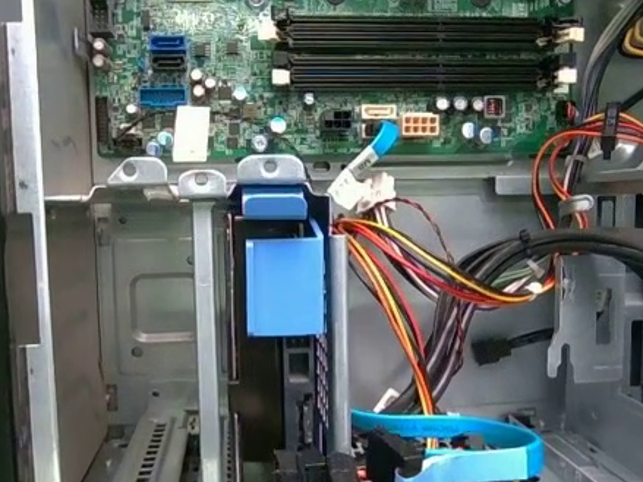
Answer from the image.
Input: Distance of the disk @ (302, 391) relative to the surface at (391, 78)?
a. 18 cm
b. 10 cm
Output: a.
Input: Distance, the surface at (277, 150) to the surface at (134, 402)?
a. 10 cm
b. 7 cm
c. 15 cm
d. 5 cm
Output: c.
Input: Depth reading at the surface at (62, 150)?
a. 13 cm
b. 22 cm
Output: b.
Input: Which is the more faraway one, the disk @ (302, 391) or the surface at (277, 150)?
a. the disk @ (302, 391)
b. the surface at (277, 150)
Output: b.
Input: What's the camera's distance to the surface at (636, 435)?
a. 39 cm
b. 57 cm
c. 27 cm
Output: c.
